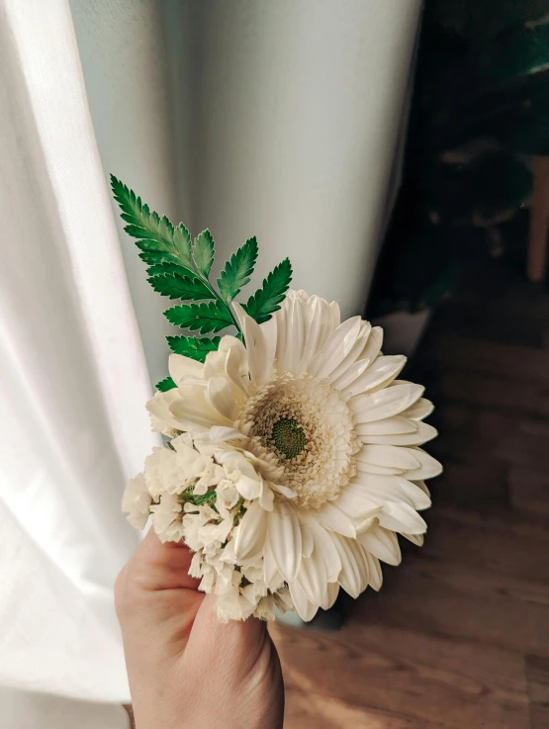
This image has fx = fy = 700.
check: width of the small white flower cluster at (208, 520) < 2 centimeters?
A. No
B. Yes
A. No
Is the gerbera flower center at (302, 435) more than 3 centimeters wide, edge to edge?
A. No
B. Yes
B. Yes
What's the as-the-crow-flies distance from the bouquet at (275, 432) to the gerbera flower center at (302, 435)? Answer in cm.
1.0 centimeters
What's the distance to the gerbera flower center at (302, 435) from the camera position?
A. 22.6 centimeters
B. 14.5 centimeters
A. 22.6 centimeters
